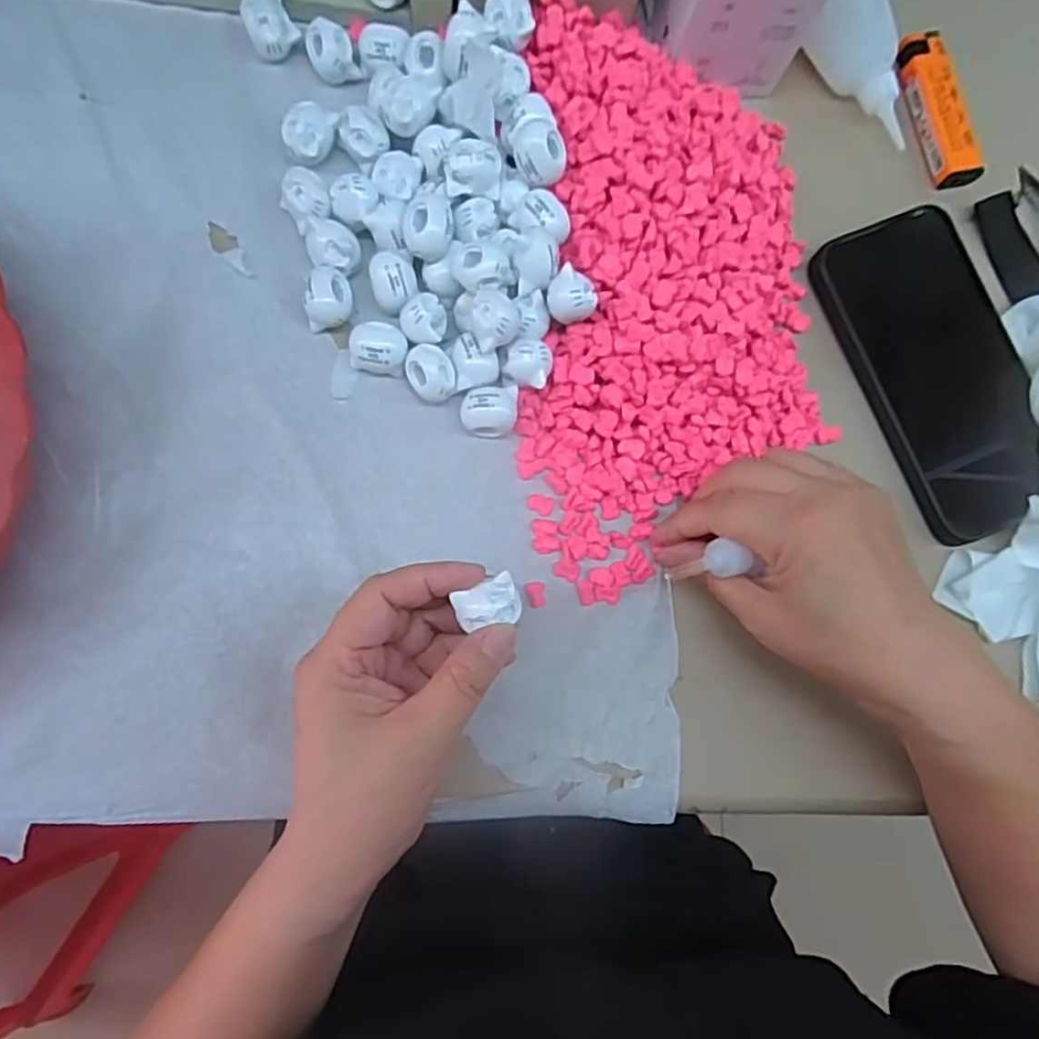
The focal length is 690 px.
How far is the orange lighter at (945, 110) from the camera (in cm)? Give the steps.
Edges: (910, 34), (962, 186)
Actual span ≈ 8.4 cm
Apparent span = √((962 - 910)² + (186 - 34)²) = 161 px
Distance = focal length · actual span / apparent span = 690 · 8.4 / 161 = 36.0 cm
